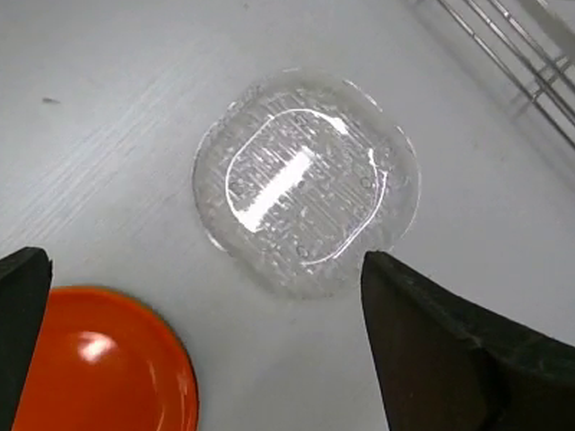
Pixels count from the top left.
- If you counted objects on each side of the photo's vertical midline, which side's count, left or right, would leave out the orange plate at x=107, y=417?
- right
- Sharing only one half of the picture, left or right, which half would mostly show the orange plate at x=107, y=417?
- left
